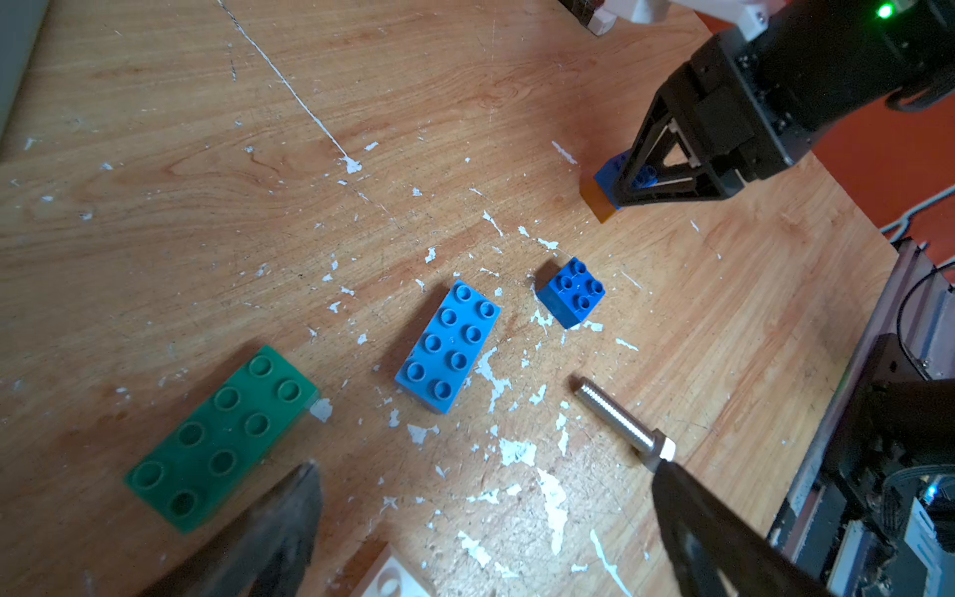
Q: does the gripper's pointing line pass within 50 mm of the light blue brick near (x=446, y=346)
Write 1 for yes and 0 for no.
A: 1
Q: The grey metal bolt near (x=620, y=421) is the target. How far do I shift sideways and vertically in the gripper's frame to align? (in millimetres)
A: right by 84 / down by 72
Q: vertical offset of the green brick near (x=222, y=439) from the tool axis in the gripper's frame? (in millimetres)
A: down by 28
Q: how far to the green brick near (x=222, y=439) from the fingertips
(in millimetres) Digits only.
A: 118
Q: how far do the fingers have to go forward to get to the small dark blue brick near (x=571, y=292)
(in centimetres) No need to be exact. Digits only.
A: 13
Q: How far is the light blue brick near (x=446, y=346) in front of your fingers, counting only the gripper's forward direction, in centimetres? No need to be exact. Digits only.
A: 9
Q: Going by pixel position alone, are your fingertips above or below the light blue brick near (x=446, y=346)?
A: below
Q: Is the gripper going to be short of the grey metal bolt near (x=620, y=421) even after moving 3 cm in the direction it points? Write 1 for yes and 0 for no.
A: 1
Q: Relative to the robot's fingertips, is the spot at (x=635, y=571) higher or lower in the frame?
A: lower
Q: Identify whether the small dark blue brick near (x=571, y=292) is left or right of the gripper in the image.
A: right
